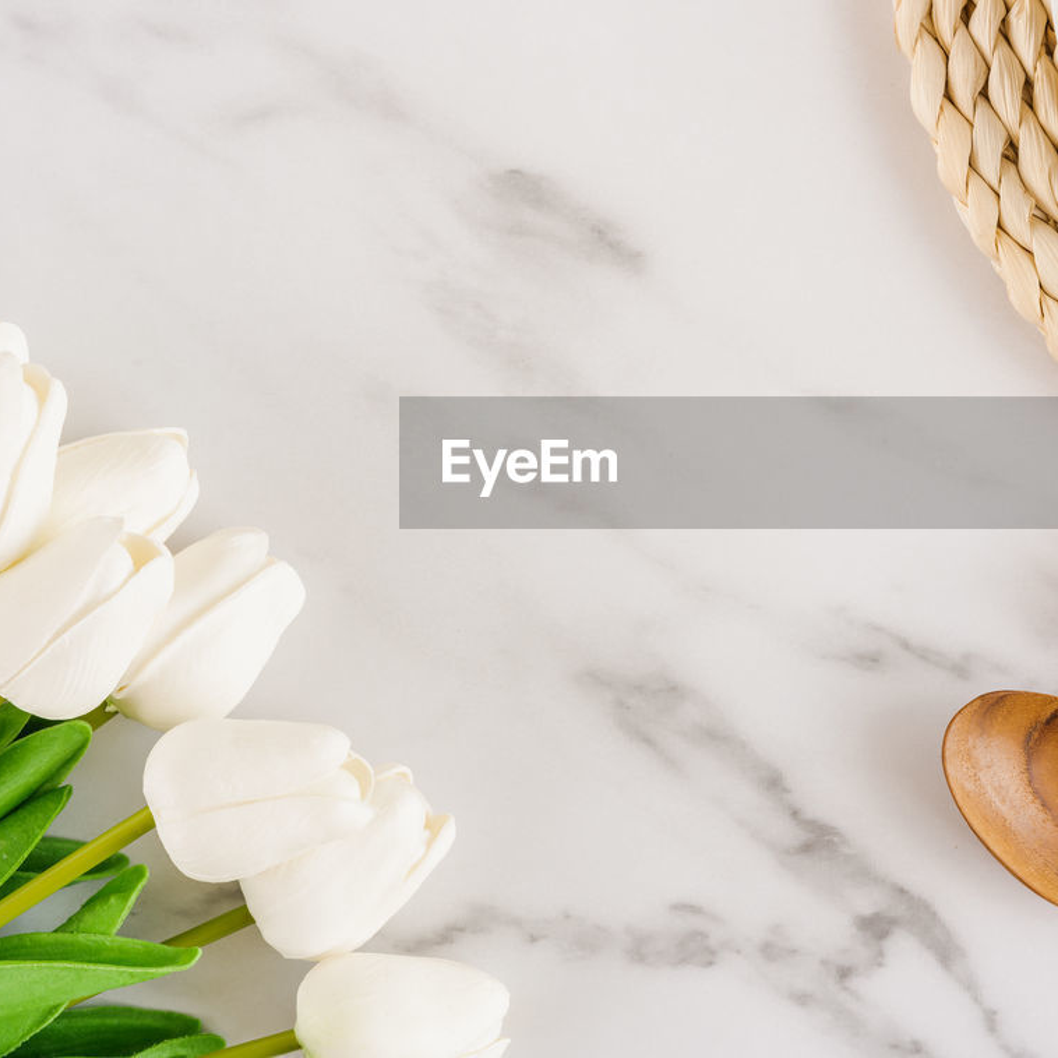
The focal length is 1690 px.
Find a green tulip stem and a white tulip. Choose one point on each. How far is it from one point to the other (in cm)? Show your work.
Green tulip stem: pixel (36, 889), depth: about 32.2 cm
White tulip: pixel (251, 794), depth: about 32.0 cm
Gap in the image plane: about 4.5 cm
Depth gap = 32.2 - 32.0 = 0.2 cm
Total distance = sqrt(gap in the image plane^2 + depth gap^2) = sqrt(4.5^2 + 0.2^2) = 4.5 cm
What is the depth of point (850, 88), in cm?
39.7
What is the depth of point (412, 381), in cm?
39.2
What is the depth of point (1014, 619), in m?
0.393
